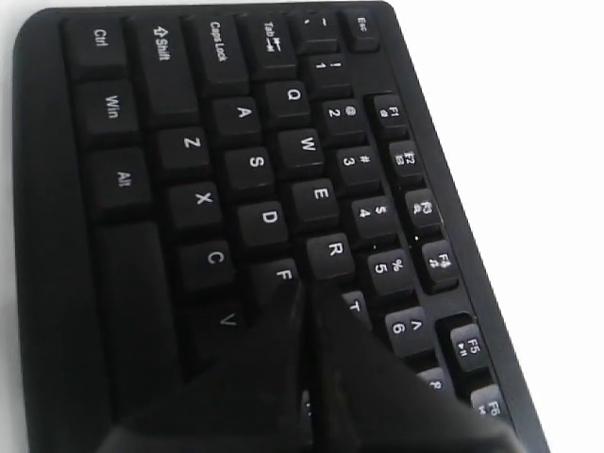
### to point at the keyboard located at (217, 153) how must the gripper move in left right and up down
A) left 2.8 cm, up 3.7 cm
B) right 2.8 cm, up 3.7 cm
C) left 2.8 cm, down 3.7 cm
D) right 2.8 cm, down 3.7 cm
A) left 2.8 cm, up 3.7 cm

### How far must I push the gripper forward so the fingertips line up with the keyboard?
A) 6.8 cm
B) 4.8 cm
B) 4.8 cm

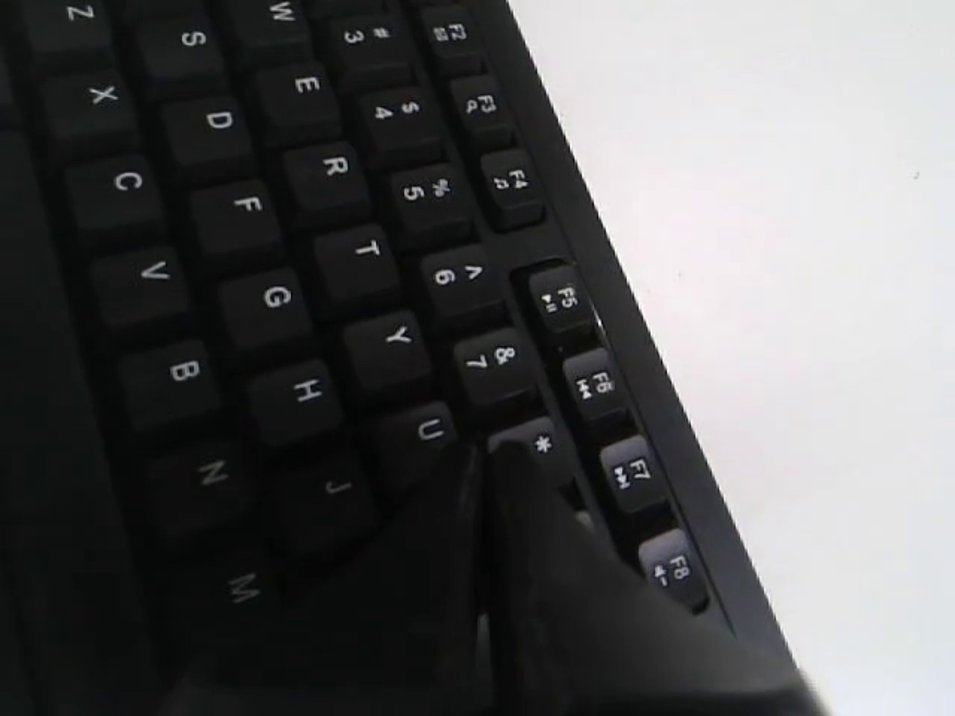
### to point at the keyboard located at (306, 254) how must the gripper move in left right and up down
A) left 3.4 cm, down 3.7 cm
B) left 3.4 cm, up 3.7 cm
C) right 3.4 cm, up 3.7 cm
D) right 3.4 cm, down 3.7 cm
B) left 3.4 cm, up 3.7 cm

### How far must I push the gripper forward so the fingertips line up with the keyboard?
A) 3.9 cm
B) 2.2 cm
A) 3.9 cm

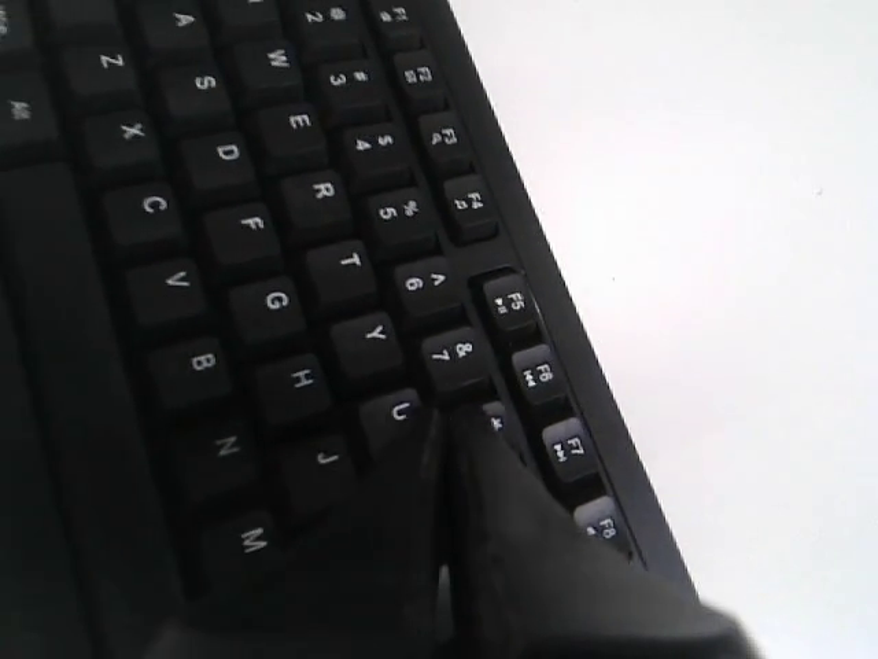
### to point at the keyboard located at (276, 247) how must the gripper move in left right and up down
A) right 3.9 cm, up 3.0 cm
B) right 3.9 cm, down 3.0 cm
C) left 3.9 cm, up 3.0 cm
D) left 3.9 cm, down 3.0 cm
C) left 3.9 cm, up 3.0 cm

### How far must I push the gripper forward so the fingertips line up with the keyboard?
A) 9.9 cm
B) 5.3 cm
B) 5.3 cm

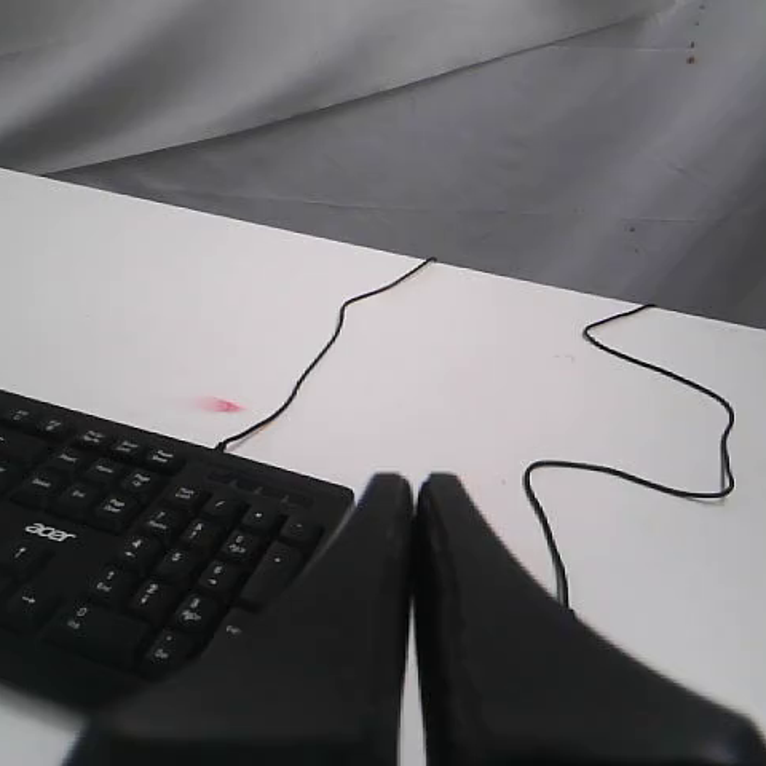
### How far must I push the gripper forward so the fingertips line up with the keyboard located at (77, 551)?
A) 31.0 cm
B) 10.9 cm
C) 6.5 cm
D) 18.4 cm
D) 18.4 cm

